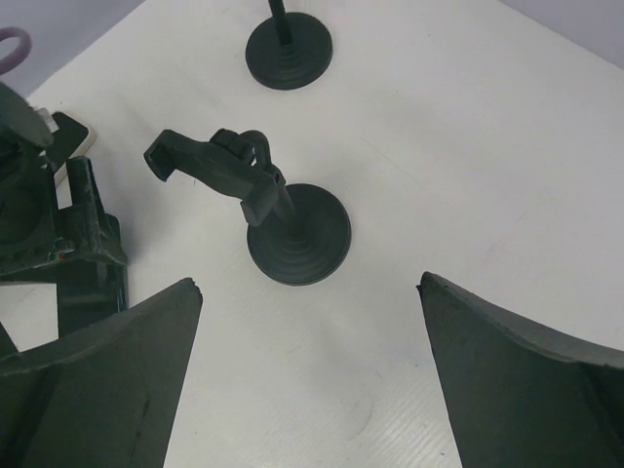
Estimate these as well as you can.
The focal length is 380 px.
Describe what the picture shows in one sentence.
Two dark gripper fingers reach over a pale table towards a black stand with a round base and an angled holder, with another round black base behind it and dark equipment at the left edge.
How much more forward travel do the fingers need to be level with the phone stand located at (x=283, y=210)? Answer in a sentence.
In the gripper's forward direction, the gap from the tips to the phone stand located at (x=283, y=210) measures 15.2 cm.
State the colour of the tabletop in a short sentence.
The tabletop is white.
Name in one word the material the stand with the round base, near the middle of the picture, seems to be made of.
Plastic
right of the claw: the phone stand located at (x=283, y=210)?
nope
